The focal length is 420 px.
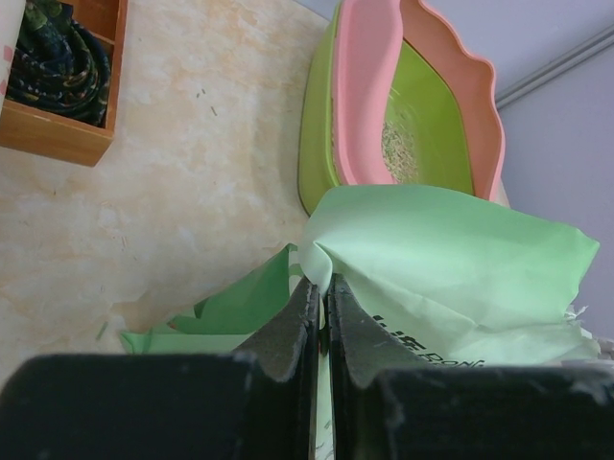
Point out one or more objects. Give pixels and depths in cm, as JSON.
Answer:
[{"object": "light green bag", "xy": [448, 260], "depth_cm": 13.7}]

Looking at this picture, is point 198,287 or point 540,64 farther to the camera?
point 540,64

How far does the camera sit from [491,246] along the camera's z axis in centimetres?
13.8

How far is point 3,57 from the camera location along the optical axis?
0.240 meters

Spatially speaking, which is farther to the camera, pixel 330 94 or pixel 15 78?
pixel 330 94

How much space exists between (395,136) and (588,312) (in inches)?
21.79

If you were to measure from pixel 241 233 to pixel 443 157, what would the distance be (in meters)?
0.395

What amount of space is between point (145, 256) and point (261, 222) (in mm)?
125

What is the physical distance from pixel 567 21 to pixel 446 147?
40.1 centimetres

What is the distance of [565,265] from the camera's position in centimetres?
14.1

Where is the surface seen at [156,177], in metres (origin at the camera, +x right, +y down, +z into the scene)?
(-0.133, -0.046, 0.373)

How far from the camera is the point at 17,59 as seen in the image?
27.0 centimetres

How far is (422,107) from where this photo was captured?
0.693 m

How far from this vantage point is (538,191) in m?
0.905

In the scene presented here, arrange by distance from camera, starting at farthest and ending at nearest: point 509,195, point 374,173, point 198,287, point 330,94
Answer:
point 509,195 > point 330,94 > point 374,173 > point 198,287

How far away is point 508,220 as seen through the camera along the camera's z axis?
14.3cm

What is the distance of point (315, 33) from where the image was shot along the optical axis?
0.621m

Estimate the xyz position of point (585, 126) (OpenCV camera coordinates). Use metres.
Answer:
(0.588, -0.218, 0.843)
